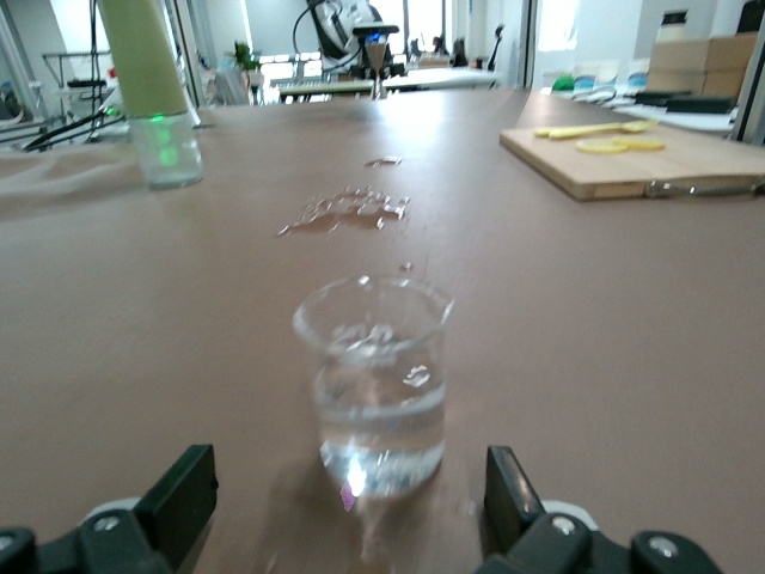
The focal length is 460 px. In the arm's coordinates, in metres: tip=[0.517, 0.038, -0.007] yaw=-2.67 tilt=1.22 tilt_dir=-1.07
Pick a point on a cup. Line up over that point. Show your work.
Cup: pixel (371, 331)
Going straight down, the gripper lands at: (355, 457)
Offset right in the image ≈ 0.003 m
Offset up in the image ≈ 0.090 m
Image right, in the arm's axes = (cos(yaw), sin(yaw)) = (cos(-2.67), sin(-2.67)) = (-0.891, -0.454)
Image up, in the arm's axes = (-sin(yaw), cos(yaw)) = (0.454, -0.891)
Move = offset right × image right + offset up × image up = 0.003 × (-0.891, -0.454) + 0.090 × (0.454, -0.891) = (0.038, -0.082) m
Goal = tip + move = (0.517, 0.038) + (0.038, -0.082) = (0.555, -0.044) m
Distance to move = √(0.038² + (-0.082)²) = 0.090 m
Lined up before moving (within 0.02 m)? 0.090 ≥ 0.02, so no
